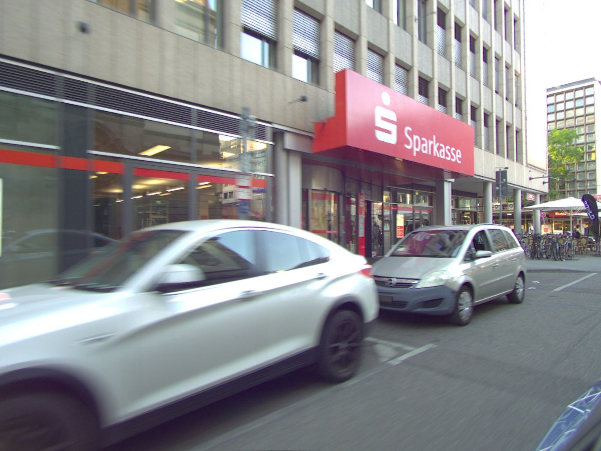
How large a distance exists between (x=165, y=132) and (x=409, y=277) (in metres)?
6.04

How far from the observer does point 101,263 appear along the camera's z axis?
306 cm

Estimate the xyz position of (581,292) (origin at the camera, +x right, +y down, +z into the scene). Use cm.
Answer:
(633, 146, 881)

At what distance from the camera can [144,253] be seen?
2801mm

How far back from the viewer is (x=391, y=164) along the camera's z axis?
12.8 meters

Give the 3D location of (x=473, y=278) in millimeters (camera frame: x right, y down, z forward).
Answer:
(2793, 825, 6217)

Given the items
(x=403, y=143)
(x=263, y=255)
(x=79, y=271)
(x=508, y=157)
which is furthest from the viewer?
(x=508, y=157)

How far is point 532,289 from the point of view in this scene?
9.48 meters

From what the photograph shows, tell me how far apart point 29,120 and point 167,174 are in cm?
252

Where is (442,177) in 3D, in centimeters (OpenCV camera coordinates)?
(624, -205, 1681)

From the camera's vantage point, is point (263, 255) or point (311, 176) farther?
point (311, 176)

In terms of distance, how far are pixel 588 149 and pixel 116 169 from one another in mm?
52942

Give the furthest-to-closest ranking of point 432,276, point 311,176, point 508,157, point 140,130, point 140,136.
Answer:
point 508,157 → point 311,176 → point 140,136 → point 140,130 → point 432,276

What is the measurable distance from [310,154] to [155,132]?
4.43m

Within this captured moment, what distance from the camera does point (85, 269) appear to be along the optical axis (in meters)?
2.91

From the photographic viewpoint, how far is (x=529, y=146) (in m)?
24.6

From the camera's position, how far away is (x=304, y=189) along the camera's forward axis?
41.3ft

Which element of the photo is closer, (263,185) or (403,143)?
(263,185)

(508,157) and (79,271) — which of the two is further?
(508,157)

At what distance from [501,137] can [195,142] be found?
758 inches

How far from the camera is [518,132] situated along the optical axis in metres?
23.6

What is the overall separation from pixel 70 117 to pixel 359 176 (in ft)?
36.9

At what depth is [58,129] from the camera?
20.1 feet
